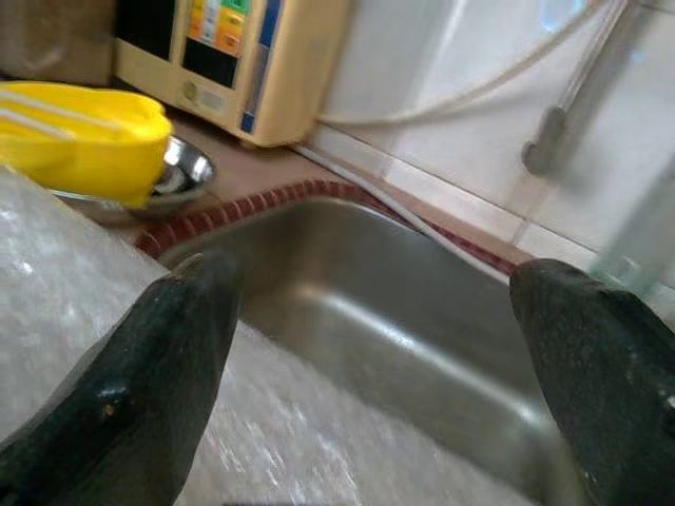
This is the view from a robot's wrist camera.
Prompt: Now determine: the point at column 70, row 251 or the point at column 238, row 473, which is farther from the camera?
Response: point at column 70, row 251

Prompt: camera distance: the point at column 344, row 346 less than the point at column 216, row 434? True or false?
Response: false

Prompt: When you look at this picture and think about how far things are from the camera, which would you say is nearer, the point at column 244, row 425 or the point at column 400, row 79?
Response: point at column 244, row 425

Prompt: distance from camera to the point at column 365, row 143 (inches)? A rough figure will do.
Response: 23

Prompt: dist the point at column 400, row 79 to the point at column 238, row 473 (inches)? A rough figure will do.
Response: 20

